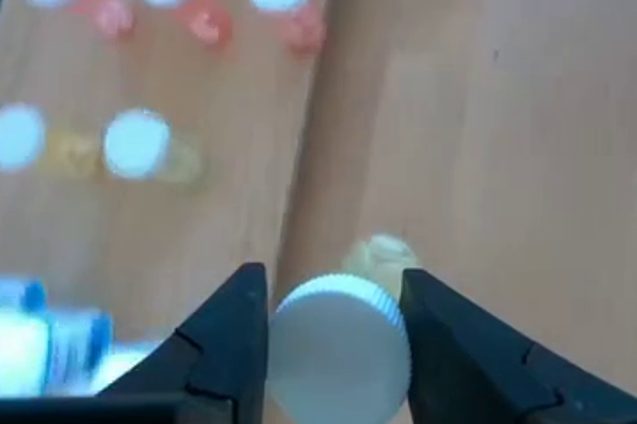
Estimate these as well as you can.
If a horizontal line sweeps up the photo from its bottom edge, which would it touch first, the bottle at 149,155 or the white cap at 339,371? the white cap
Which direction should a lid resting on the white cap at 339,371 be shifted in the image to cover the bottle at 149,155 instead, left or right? left
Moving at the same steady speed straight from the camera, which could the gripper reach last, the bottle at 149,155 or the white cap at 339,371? the bottle
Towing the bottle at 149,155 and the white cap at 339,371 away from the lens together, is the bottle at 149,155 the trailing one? no
